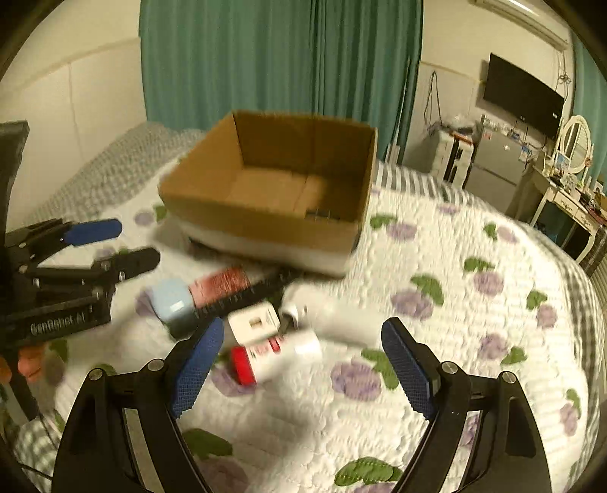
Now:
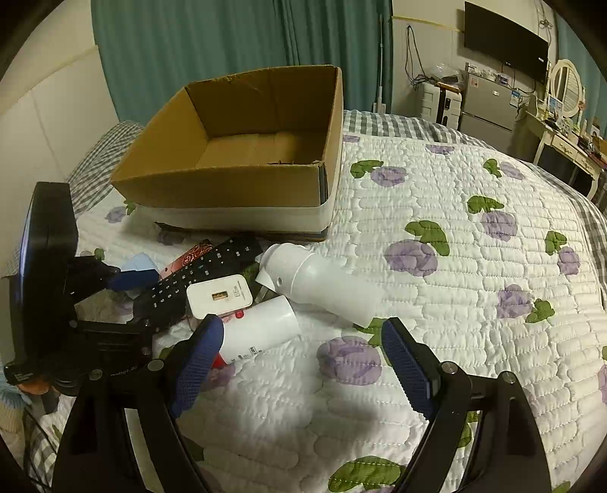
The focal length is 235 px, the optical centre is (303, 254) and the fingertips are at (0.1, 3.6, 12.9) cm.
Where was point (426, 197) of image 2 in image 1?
[430, 254]
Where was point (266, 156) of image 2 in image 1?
[297, 194]
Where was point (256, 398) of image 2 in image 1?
[281, 406]
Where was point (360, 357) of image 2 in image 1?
[365, 379]
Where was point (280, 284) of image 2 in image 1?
[304, 314]
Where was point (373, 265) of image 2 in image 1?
[381, 307]
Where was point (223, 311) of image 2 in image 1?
[258, 337]
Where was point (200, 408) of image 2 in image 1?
[230, 412]
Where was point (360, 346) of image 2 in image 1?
[365, 370]
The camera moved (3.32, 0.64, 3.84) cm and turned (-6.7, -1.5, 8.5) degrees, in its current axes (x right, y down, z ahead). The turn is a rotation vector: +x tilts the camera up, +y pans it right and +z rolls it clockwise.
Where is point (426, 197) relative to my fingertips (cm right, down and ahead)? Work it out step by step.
Match in image 1: (430, 254)
Lens distortion: too large to triangulate
Depth by eye ≈ 22.4 cm
Right of the camera ≈ 13.3 cm
Down from the camera ≈ -6.2 cm
From the fingertips = (right, down, depth) − fingertips = (13.3, -6.2, 22.4) − (0.1, 3.6, 12.9) = (13.2, -9.8, 9.5) cm
Would the fingertips close on that exact spot? no
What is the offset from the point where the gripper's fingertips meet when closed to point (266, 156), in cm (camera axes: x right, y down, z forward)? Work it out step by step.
Match in image 1: (297, 194)
Lens distortion: too large to triangulate
Depth by eye ≈ 29.1 cm
Right of the camera ≈ -4.9 cm
Down from the camera ≈ -13.1 cm
From the fingertips = (right, down, depth) − fingertips = (-4.9, -13.1, 29.1) − (0.1, 3.6, 12.9) = (-5.0, -16.7, 16.2) cm
Would the fingertips close on that exact spot? no
